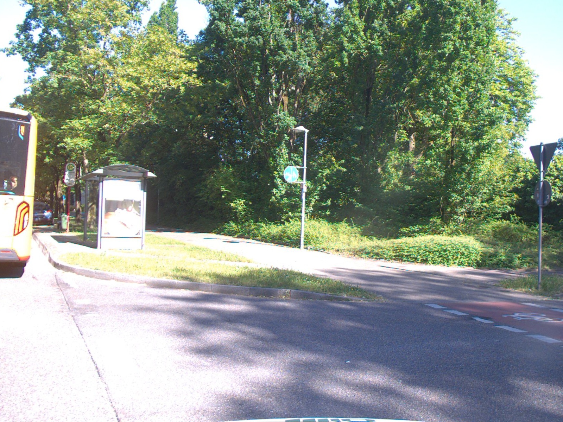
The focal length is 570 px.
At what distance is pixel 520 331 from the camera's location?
7730 millimetres

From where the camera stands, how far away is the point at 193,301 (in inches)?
379

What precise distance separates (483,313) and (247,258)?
8.85 metres

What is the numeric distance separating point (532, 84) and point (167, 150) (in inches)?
909

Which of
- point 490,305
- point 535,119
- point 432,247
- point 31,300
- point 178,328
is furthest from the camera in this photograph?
point 535,119

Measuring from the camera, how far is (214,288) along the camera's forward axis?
1090cm

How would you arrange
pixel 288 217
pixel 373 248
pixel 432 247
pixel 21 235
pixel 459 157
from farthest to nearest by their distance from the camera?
pixel 288 217
pixel 459 157
pixel 373 248
pixel 432 247
pixel 21 235

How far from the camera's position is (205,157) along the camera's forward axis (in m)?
36.0

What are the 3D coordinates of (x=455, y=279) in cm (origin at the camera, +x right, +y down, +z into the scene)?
(439, 164, 1418)

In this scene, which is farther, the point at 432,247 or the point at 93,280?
the point at 432,247

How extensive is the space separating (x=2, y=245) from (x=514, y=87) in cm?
2982

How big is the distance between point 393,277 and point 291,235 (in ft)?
32.4

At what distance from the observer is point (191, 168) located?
1684 inches

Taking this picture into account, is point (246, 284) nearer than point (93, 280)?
Yes

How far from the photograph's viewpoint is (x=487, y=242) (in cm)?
1993

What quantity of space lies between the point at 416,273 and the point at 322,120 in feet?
76.1

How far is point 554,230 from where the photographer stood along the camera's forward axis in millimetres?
20850

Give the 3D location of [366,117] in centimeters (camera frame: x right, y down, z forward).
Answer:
(412, -430, 2739)

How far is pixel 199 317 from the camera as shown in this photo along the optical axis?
809 centimetres

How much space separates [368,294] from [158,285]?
4183mm

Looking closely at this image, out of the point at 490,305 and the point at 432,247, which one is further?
the point at 432,247

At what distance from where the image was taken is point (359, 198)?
2836 cm

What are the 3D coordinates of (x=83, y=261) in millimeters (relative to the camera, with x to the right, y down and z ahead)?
(-4803, 1172, 13958)
